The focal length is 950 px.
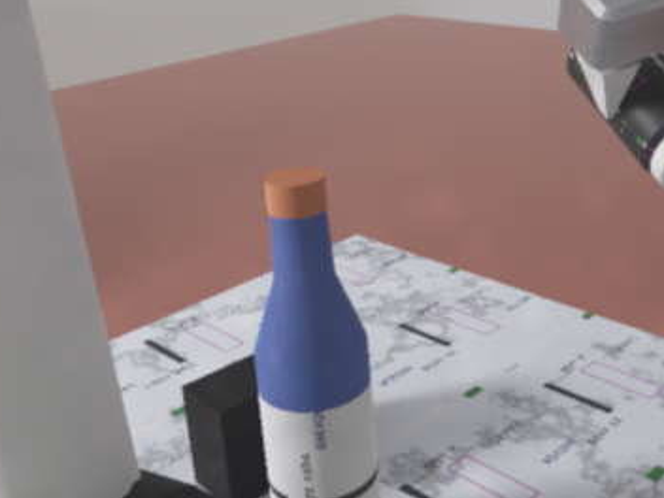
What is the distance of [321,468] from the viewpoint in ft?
1.66

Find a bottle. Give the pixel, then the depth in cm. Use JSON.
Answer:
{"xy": [315, 402], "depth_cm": 49.1}

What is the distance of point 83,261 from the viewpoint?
33.1cm

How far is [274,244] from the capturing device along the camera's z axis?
48.1cm

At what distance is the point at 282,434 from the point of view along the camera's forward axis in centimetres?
50.5

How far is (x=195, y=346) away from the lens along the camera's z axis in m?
0.82

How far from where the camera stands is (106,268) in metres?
2.81

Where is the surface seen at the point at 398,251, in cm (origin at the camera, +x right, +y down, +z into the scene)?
(6.8, 0.2, 96.2)

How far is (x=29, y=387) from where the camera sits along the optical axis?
1.058 feet

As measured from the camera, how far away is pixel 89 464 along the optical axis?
34.4 centimetres

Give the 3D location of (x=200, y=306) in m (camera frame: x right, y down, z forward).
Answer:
(-0.118, 0.050, 0.890)
